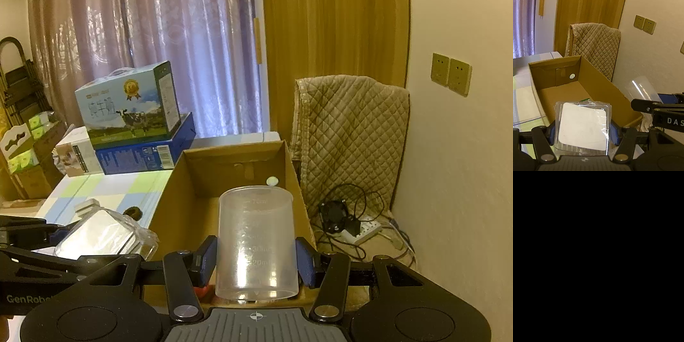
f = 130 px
1. Which is at a greater distance from the camera, the open cardboard box at pixel (598, 78) or the point at (565, 18)?
the point at (565, 18)
2. Could you check which is nearer to the camera, the white insert at pixel (583, 127) or the cup at pixel (641, 90)?
the white insert
3. I want to know how far the point at (533, 116) is from the camera.
374 millimeters
4. Tell me which of the point at (610, 82) and the point at (516, 5) sits nearer to the lens.
the point at (610, 82)
5. The point at (677, 101) is how far from the camera?
187 millimeters
6. Report the depth value at the point at (522, 36).
1202 millimeters
